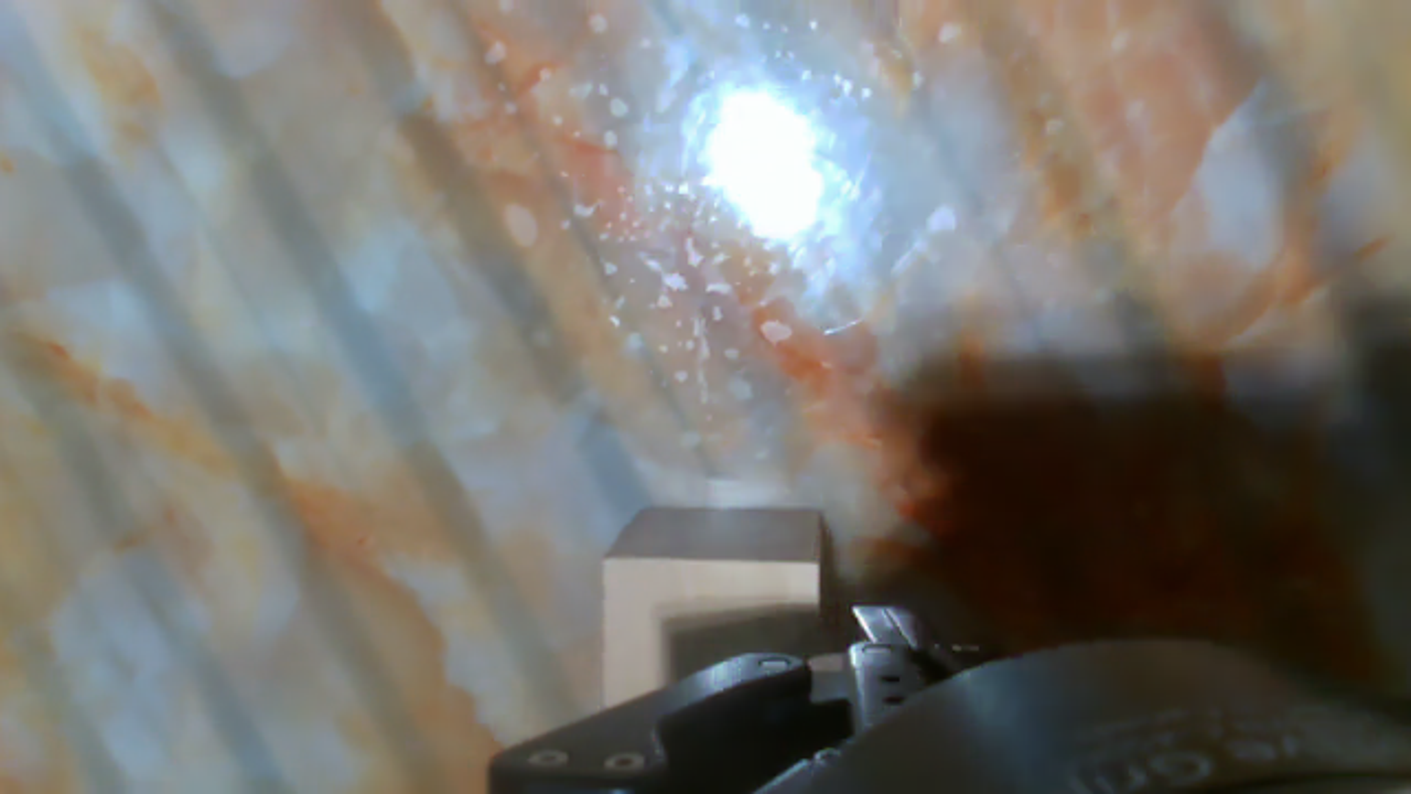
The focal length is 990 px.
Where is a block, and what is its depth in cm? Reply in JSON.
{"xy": [713, 572], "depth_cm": 21.6}
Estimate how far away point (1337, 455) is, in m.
0.246
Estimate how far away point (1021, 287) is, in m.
0.249
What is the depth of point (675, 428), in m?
0.264
